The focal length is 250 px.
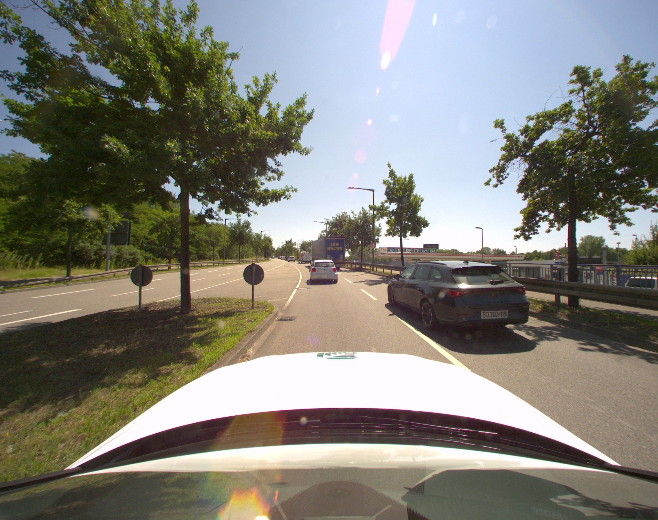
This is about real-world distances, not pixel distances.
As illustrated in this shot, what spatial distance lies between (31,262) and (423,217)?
110 ft

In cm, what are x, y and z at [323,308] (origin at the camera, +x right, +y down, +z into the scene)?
(-32, 153, 758)

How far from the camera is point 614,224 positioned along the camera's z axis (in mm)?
7323

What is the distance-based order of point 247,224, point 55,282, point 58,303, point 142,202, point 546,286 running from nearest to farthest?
point 546,286, point 142,202, point 58,303, point 55,282, point 247,224

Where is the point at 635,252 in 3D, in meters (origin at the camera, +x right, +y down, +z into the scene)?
(26.36, -0.51, 21.52)

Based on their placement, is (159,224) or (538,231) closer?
(538,231)

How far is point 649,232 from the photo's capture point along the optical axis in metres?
21.5

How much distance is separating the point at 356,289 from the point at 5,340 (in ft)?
33.8

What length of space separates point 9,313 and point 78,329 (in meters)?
5.51

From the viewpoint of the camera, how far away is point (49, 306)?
29.4ft

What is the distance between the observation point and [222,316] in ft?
20.1

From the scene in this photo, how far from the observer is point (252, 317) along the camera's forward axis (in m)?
5.77

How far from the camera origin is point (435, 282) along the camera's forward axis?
513 cm

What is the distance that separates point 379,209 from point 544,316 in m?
13.8

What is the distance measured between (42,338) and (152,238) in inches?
1496

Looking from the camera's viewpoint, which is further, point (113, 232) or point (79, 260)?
point (79, 260)

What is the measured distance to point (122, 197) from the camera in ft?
22.5

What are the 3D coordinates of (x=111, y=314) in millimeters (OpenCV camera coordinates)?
(-5761, 1419, 6375)

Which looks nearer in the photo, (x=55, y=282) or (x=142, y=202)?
(x=142, y=202)

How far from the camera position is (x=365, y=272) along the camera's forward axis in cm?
2471

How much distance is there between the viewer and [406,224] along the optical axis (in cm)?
1735

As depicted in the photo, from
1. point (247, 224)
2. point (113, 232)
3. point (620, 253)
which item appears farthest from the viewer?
point (247, 224)

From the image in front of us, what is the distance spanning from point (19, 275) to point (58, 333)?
21432mm
